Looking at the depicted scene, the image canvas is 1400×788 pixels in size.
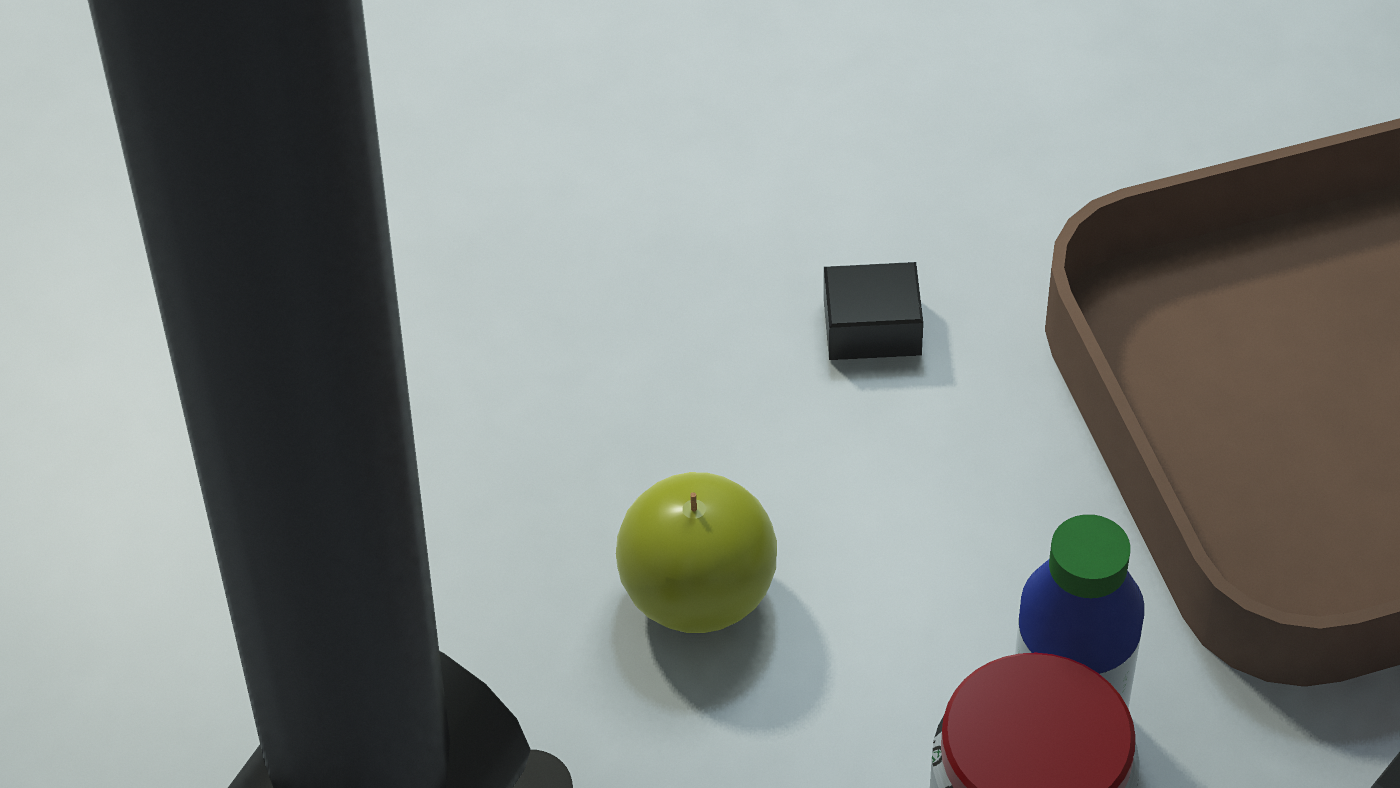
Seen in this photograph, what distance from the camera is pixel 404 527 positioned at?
0.79 metres

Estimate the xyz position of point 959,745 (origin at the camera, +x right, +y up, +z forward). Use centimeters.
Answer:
(9.6, -13.1, 101.2)

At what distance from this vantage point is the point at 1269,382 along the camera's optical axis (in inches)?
48.99

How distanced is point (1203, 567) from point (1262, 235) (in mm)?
230

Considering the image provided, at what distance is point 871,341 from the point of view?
125.3cm

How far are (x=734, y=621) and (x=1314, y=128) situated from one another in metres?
0.41

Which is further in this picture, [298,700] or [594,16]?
[594,16]

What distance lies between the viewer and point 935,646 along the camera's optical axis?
116.6 cm

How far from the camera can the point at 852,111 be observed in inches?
53.65

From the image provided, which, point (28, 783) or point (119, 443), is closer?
point (28, 783)

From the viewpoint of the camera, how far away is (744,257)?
1.30 metres

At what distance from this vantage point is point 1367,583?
117.5 centimetres

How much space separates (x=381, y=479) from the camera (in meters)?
0.76

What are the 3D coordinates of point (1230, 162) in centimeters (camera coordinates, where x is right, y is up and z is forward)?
(24.8, 10.8, 127.3)

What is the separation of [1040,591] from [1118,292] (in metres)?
0.27

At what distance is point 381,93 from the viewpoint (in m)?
1.38

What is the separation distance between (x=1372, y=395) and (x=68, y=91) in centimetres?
66.4

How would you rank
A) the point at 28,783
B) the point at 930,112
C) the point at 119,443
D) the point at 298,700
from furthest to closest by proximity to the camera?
the point at 930,112, the point at 119,443, the point at 28,783, the point at 298,700

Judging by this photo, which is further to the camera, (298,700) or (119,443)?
(119,443)

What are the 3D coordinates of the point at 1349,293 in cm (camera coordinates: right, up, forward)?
(30.4, 4.7, 127.5)

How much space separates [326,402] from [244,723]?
0.46 meters

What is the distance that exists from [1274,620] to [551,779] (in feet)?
0.99

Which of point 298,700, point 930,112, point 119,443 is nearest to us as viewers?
point 298,700
